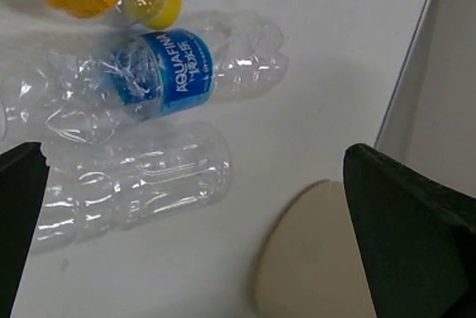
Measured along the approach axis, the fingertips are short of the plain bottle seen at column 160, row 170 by 128 mm.
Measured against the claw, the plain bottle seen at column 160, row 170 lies left.
